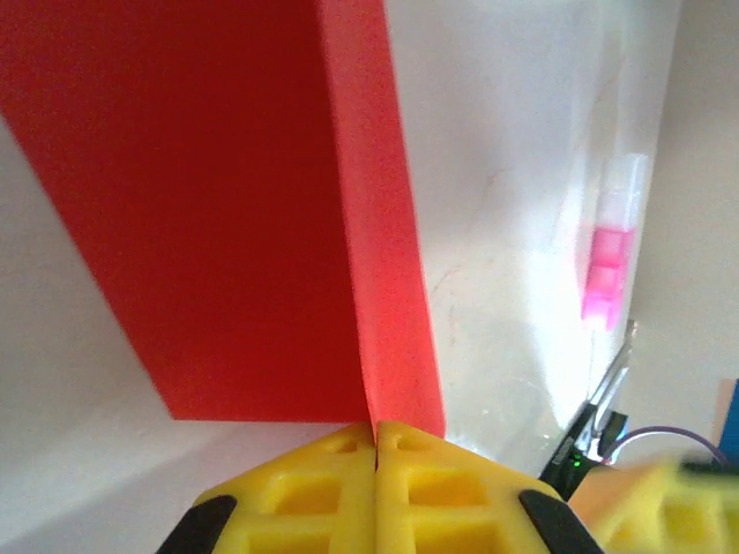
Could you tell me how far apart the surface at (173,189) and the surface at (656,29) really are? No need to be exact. approx. 0.47 meters
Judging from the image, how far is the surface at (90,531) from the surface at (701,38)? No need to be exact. approx. 0.67 meters
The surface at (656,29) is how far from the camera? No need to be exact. approx. 0.40 meters
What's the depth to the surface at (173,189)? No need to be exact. approx. 0.09 meters
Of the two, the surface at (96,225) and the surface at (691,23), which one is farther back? the surface at (691,23)
